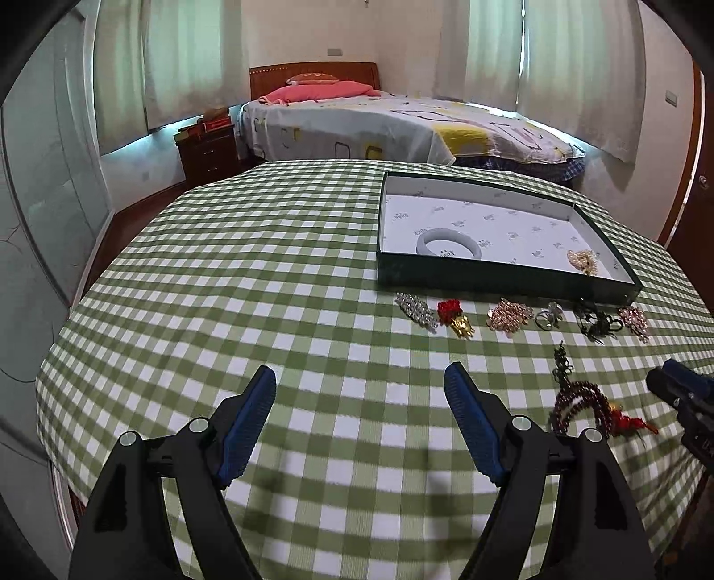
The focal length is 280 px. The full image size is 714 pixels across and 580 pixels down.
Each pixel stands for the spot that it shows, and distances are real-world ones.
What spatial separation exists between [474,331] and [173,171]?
2.567 metres

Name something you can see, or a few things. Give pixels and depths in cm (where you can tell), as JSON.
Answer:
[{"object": "dark green tray", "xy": [499, 278], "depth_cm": 22.1}, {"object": "red tassel", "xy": [623, 422]}, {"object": "wooden nightstand", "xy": [207, 149], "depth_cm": 157.7}, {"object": "green checked cloth", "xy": [267, 285], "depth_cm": 24.5}, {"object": "bed", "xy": [402, 120], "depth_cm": 62.1}, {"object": "pale bangle", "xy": [448, 242]}]

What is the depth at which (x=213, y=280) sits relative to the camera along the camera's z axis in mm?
252

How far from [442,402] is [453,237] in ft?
0.635

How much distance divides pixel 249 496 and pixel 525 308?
258mm

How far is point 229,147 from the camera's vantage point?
1.676 meters

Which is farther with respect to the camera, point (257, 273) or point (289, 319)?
point (257, 273)

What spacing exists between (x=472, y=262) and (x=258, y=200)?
0.335 metres

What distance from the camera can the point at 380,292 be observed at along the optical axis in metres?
0.237

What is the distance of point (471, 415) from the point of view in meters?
0.083

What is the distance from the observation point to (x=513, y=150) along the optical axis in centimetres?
74.6

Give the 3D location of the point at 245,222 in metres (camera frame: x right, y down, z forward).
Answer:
(-0.156, -0.102, 0.337)

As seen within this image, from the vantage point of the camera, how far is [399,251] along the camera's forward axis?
279 mm

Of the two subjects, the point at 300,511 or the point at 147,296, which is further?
the point at 147,296

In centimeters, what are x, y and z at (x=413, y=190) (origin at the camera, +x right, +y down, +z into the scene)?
(7.6, -16.0, 37.7)

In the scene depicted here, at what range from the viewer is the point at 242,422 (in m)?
0.076

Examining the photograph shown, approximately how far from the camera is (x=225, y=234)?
31.9 centimetres

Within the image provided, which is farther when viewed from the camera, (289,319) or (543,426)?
(289,319)
